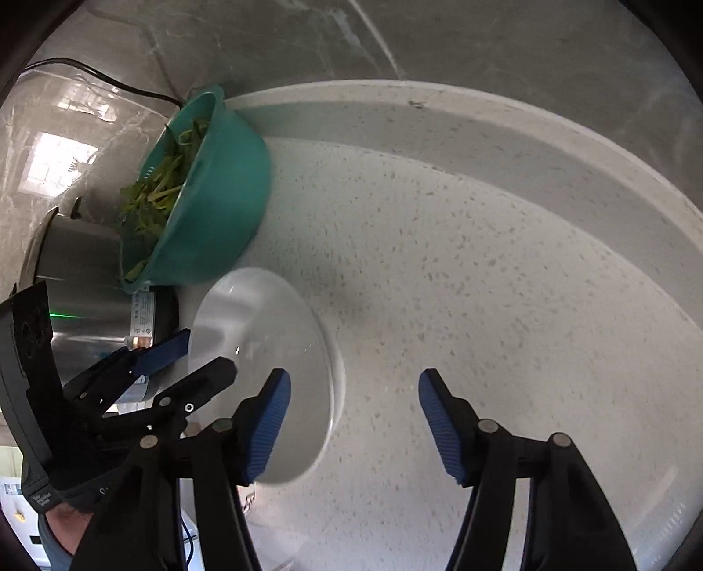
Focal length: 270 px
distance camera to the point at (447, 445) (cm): 7.5
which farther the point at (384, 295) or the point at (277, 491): point at (277, 491)
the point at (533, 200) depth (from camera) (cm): 12.4
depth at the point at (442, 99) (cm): 11.3
